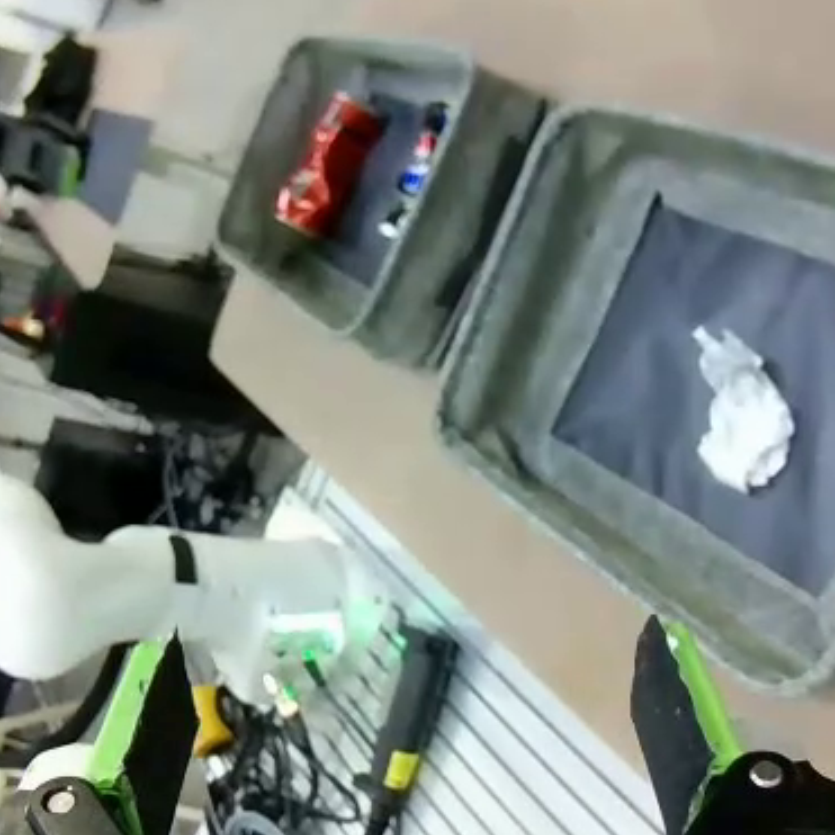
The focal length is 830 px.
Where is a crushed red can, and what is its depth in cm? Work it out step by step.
Location: (313, 201)
Opposite edges: (297, 227), (364, 105)
Size in the image = sqrt((364 - 297)**2 + (227 - 105)**2) = 139 px
True size ~ 12.7 cm
Depth = focal length * true size / size in the image = 830 * 12.7 / 139 = 75.8 cm
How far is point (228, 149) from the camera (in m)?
3.20
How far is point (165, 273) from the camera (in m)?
2.24
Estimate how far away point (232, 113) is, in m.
3.25
